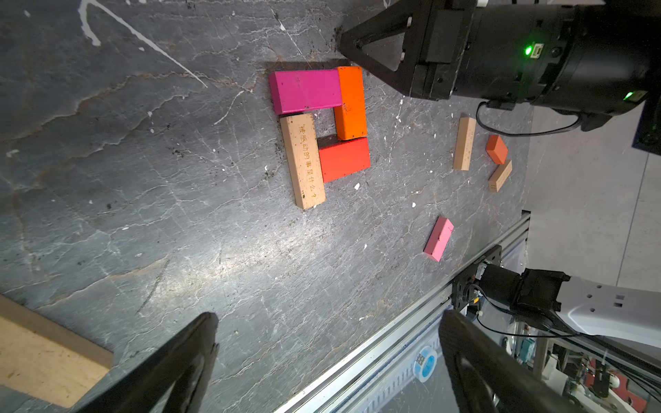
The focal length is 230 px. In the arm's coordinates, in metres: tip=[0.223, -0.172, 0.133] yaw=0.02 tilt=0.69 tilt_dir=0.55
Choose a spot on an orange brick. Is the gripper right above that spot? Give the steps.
Orange brick: pixel (350, 103)
Going straight down, the gripper lands at: (245, 244)
Offset right in the picture ~ 0.097 m
Offset up in the picture ~ 0.114 m
Picture right, in the arm's axes = (cos(yaw), sin(yaw)) = (cos(0.02), sin(0.02)) = (1.000, 0.020)
Picture up, in the arm's axes = (-sin(yaw), cos(yaw)) = (-0.020, 1.000)
Move = offset right * picture right + offset up * picture up = 0.097 * (1.000, 0.020) + 0.114 * (-0.020, 1.000) = (0.095, 0.116) m
New position = tip + move = (0.223, -0.172) + (0.095, 0.116) = (0.318, -0.056) m
Length of the move = sqrt(0.095**2 + 0.116**2) = 0.150 m
Lined up (within 0.02 m)? 0.150 >= 0.02, so no
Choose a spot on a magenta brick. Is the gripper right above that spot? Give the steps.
Magenta brick: pixel (305, 91)
Going straight down, the gripper lands at: (245, 244)
Offset right in the picture ~ 0.049 m
Offset up in the picture ~ 0.117 m
Picture right, in the arm's axes = (cos(yaw), sin(yaw)) = (cos(0.02), sin(0.02)) = (1.000, 0.020)
Picture up, in the arm's axes = (-sin(yaw), cos(yaw)) = (-0.020, 1.000)
Move = offset right * picture right + offset up * picture up = 0.049 * (1.000, 0.020) + 0.117 * (-0.020, 1.000) = (0.047, 0.118) m
New position = tip + move = (0.223, -0.172) + (0.047, 0.118) = (0.270, -0.054) m
Length of the move = sqrt(0.047**2 + 0.118**2) = 0.127 m
Lined up (within 0.02 m)? 0.127 >= 0.02, so no
